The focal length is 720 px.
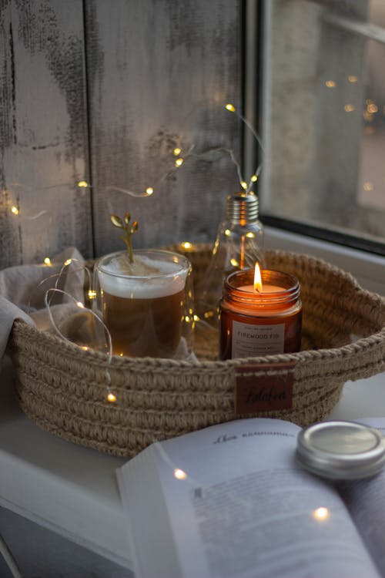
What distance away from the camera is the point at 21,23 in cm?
83

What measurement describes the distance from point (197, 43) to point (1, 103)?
1.04 feet

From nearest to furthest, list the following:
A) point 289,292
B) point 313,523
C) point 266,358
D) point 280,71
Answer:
point 313,523
point 266,358
point 289,292
point 280,71

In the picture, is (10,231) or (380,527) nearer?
(380,527)

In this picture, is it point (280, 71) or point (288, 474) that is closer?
point (288, 474)

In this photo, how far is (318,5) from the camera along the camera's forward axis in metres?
1.16

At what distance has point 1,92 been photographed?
829mm

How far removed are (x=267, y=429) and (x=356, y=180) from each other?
692 millimetres

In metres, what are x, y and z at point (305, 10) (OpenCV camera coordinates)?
(0.18, -0.46, 1.17)

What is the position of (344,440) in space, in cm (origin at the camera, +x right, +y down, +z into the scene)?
(13, 13, 62)

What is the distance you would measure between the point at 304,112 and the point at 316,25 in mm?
141

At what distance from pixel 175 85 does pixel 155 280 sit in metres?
0.37

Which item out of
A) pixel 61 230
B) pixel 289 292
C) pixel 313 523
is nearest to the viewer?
pixel 313 523

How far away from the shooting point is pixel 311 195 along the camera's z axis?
4.17 ft

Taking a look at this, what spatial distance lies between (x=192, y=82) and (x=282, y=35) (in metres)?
0.24

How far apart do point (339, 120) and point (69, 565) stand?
0.83 meters

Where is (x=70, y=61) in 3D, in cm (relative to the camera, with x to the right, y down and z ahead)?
(-15, -28, 89)

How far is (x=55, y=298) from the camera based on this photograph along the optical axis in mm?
890

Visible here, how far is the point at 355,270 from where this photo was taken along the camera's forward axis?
40.6 inches

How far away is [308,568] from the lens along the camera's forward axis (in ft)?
1.64

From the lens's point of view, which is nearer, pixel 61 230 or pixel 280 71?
pixel 61 230

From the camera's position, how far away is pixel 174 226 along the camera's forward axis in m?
1.07

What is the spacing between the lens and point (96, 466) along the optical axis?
67 centimetres
